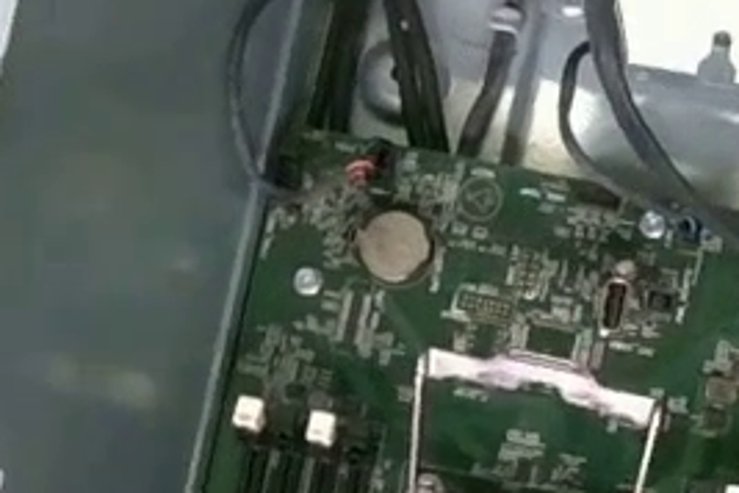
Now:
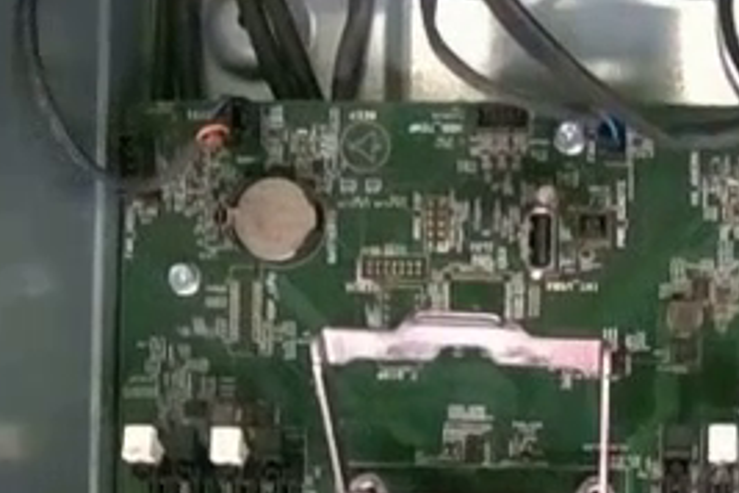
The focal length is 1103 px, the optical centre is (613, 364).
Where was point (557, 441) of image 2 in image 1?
[595, 476]
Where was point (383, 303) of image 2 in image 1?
[470, 332]
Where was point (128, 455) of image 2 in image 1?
[238, 420]
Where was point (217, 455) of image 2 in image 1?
[311, 434]
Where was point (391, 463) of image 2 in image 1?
[451, 469]
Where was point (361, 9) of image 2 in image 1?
[495, 83]
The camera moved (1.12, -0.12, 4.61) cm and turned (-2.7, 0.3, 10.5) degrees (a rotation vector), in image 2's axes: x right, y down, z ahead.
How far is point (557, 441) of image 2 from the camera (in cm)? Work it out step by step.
In image 1: (595, 476)
Lens distortion: small
Without the rotation = (595, 476) rotated by (2.7, -0.3, -10.5) degrees = (605, 426)
Parallax in x = 605 - 557 = 48 px
Pixels from centre = 605 - 613 = -8 px
Depth = (focal length · move right - pixels from centre · move ahead) / parallax = (1103 · 1.12 - (-8) · 4.61) / 48 = (1235.36 - (-36.88)) / 48 = 1272.24 / 48 = 26.5 cm
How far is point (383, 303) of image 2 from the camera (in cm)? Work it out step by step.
In image 1: (470, 332)
Lens distortion: small
Without the rotation = (470, 332) rotated by (2.7, -0.3, -10.5) degrees = (456, 307)
Parallax in x = 456 - 383 = 73 px
Pixels from centre = 456 - 613 = -157 px
Depth = (focal length · move right - pixels from centre · move ahead) / parallax = (1103 · 1.12 - (-157) · 4.61) / 73 = (1235.36 - (-723.77)) / 73 = 1959.13 / 73 = 26.8 cm
